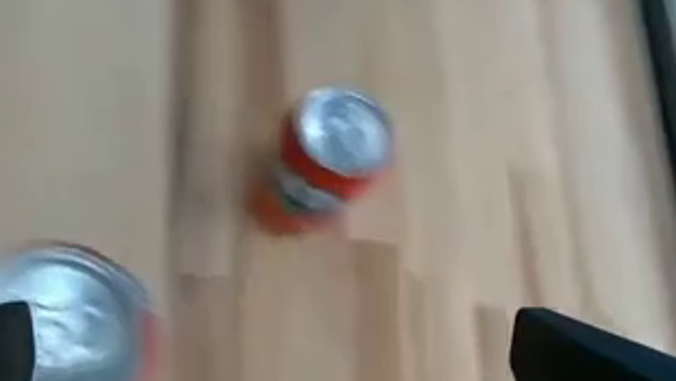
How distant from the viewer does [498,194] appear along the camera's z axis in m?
0.57

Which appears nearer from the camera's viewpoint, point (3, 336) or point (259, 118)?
point (3, 336)

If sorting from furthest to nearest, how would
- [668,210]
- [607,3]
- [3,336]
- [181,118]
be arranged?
1. [607,3]
2. [668,210]
3. [181,118]
4. [3,336]

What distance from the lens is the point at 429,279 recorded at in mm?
529

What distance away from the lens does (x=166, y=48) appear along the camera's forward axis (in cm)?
52.4

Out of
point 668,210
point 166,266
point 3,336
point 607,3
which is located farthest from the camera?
point 607,3

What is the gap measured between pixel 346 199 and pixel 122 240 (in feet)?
0.53

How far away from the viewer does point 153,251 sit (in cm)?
47.1

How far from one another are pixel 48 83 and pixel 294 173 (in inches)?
8.25

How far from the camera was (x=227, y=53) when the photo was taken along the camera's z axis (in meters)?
0.54

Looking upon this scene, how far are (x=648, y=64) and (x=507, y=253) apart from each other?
23.5 cm

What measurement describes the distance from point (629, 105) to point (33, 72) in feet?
1.59

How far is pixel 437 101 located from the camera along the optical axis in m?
0.58

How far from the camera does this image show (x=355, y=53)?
1.885 ft

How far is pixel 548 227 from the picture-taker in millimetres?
574

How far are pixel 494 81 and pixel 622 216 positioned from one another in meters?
0.15

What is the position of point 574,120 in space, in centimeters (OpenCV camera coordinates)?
(19.0, -5.6, 61.7)

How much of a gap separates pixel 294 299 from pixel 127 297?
29.9cm

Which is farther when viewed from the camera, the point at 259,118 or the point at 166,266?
the point at 259,118

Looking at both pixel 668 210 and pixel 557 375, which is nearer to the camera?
pixel 557 375

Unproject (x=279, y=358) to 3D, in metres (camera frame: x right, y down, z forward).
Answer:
(-0.041, 0.113, 0.474)

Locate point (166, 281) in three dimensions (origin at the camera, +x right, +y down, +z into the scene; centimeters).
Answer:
(-11.7, 6.2, 46.7)

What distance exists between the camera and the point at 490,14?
62.9 centimetres
